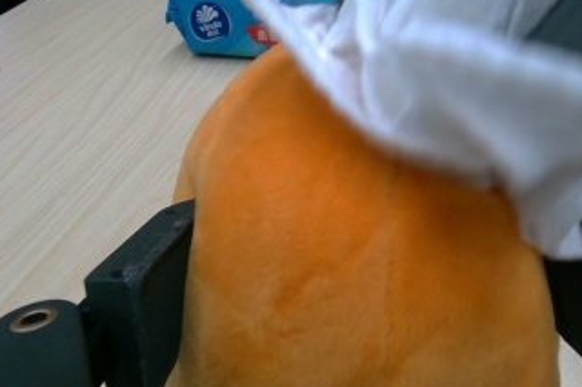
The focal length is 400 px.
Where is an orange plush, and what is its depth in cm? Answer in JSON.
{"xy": [368, 306], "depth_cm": 6.7}
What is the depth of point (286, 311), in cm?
6.7
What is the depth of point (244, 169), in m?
0.076
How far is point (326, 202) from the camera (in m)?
0.071
